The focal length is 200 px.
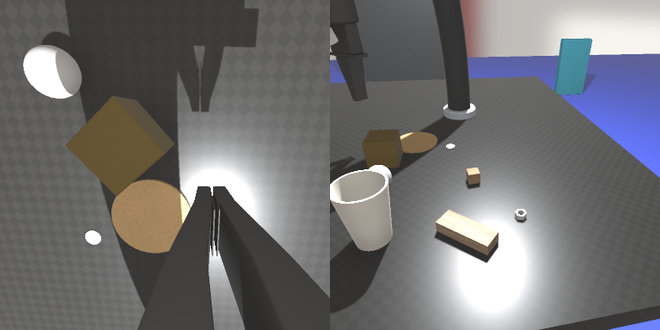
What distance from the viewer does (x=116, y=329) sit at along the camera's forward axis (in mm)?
304

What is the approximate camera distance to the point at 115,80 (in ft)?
0.70

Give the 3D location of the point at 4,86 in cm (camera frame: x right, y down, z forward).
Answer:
(-16.1, -8.0, 23.9)

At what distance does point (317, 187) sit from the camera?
0.20m

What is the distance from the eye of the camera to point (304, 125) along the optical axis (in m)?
0.18

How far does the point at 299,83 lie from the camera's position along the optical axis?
0.18 meters

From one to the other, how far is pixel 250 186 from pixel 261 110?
82 mm

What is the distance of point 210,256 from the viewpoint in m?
0.24

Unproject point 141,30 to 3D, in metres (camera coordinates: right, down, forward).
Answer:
(-0.019, -0.124, 0.197)

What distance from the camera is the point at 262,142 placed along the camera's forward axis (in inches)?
7.78

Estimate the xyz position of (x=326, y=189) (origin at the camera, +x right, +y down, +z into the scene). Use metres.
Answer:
(0.178, 0.026, 0.195)

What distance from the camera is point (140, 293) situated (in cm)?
27.8

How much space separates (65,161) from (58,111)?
5.4cm

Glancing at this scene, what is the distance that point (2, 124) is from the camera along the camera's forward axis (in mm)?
251

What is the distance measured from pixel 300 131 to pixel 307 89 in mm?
40
